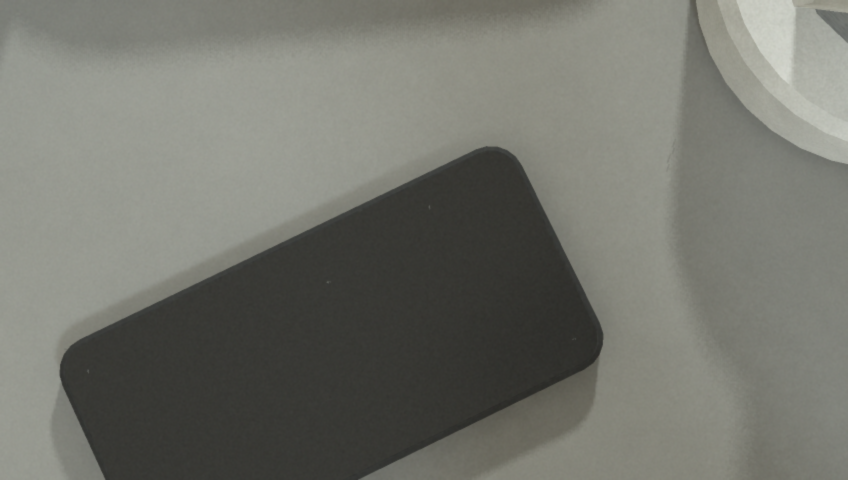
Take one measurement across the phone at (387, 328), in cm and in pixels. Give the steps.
Physical span ≈ 14.6 cm
Edges: (99, 466), (561, 245)
Span in the image = √((561 − 99)² + (466 − 245)²) = 512 px
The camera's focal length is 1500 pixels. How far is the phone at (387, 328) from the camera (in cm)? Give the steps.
Depth = focal length × physical span / span in the image = 1500 × 14.6 / 512 = 42.8 cm
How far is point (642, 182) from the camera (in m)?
0.443
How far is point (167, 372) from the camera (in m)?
0.430
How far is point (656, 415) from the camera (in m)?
0.436
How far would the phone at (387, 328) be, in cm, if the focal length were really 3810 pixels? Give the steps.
Depth = focal length × physical span / span in the image = 3810 × 14.6 / 512 = 108.6 cm
